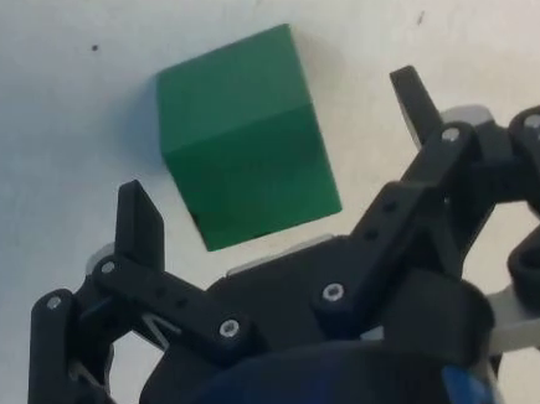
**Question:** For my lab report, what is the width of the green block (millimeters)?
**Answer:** 48 millimeters

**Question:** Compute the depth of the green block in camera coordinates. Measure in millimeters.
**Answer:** 232 millimeters

